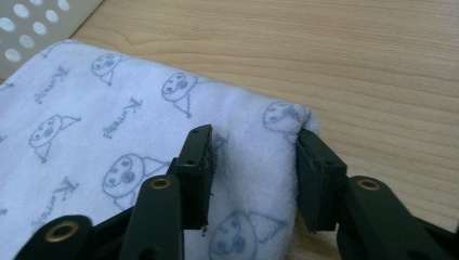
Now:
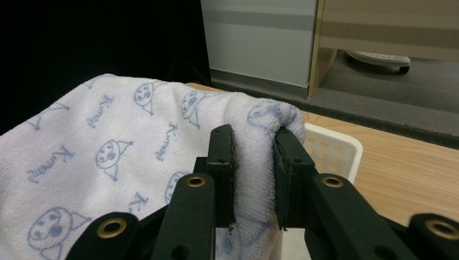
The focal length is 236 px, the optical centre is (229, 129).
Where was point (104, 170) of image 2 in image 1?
moved
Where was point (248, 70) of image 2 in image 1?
out of view
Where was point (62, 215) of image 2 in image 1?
out of view
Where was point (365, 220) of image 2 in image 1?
on the gripper
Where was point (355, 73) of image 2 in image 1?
out of view
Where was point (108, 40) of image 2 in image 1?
out of view
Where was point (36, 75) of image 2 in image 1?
out of view
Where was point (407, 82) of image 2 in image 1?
out of view
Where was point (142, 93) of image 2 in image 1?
moved
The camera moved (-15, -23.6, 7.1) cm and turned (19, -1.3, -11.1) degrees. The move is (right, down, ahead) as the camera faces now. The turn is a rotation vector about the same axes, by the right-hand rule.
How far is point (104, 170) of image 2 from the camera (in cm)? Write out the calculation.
In image 1: it moved, so can't triangulate
Depth by eye ≈ 14.3 cm
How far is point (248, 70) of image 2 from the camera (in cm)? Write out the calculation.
In image 1: out of view, so can't triangulate
Depth by eye ≈ 151.3 cm
